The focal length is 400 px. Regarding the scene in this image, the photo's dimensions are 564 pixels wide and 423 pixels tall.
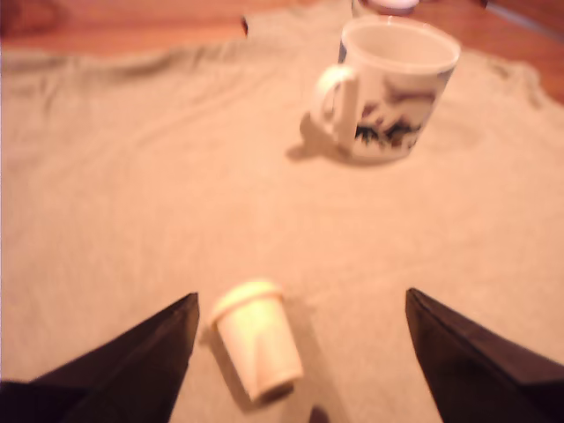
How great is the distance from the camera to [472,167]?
311mm

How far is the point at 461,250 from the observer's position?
246 mm

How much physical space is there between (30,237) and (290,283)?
0.14m

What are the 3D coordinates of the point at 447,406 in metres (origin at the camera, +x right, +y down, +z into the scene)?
(0.041, 0.048, 0.100)

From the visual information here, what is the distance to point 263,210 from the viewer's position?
0.831ft

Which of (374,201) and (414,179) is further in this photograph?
(414,179)

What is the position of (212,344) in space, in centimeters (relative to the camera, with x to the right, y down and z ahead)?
(-3.3, 6.0, 18.4)

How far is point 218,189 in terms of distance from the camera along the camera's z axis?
0.864 ft

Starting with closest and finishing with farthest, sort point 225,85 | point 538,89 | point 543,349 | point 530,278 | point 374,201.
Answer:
1. point 543,349
2. point 530,278
3. point 374,201
4. point 225,85
5. point 538,89

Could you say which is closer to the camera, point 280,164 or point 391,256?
point 391,256

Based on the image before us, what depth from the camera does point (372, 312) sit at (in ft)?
0.68

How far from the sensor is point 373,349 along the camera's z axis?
19.2 cm

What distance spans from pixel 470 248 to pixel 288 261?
4.55 inches

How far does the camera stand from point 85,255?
0.21 metres

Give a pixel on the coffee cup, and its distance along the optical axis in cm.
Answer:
(392, 88), 25.9 cm

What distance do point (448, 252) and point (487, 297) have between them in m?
0.03

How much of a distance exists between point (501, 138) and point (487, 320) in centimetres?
19.8

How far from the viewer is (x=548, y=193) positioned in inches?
11.63
